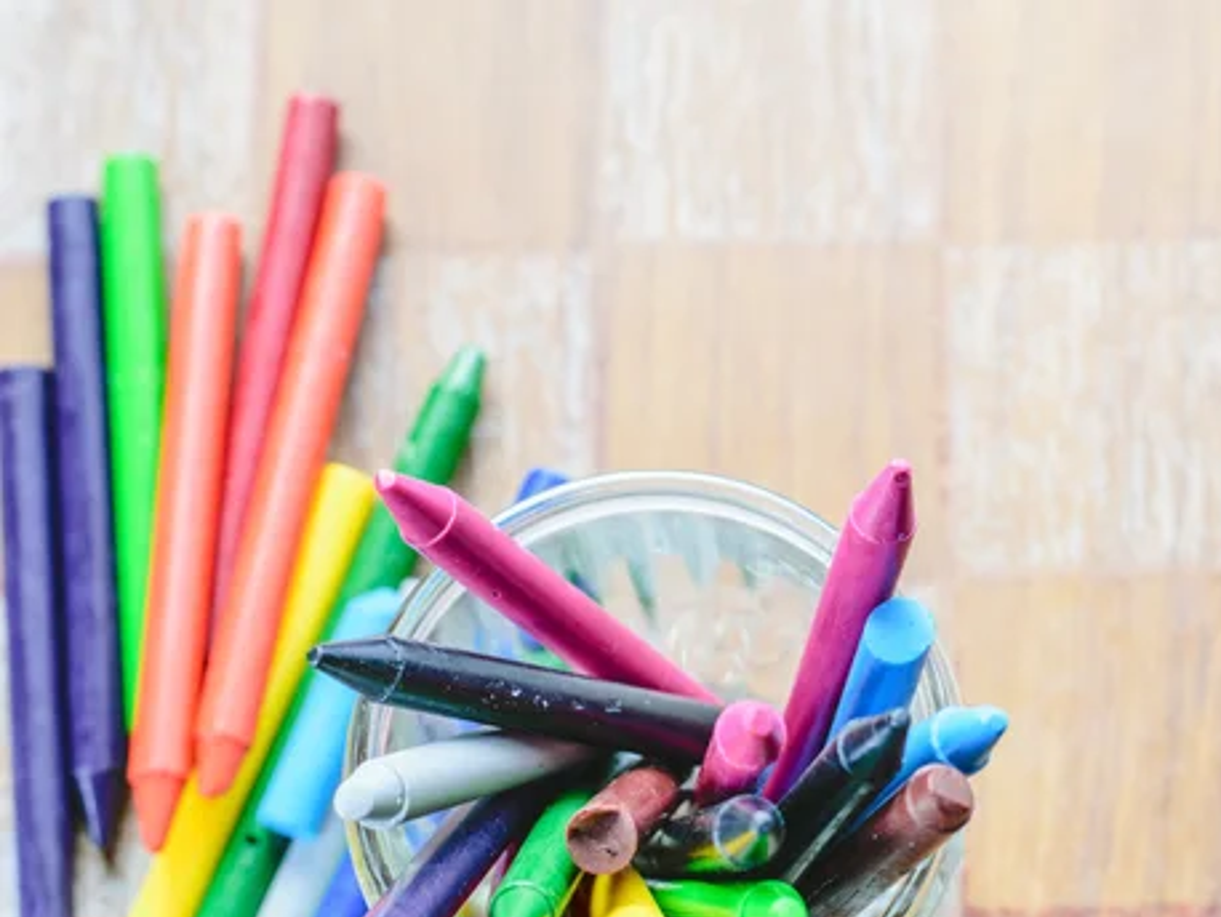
Prompt: i need the depth for the blue crayon near (321, 731)
Round it. Answer in a sentence.
Response: Its depth is about 37cm.

Prompt: Looking at this photo, what's the depth of the orange crayon near (182, 523)? Round it. Answer in a sentence.
Response: The orange crayon near (182, 523) sits about 37cm away.

Prompt: In this picture, how far from the camera is the green crayon near (361, 574)? Round it. Tell me briefly.
Response: Approximately 38cm.

Prompt: Need depth of the crayon near (86, 518) from the camera. Round it. Answer in a sentence.
Response: Its depth is about 38cm.

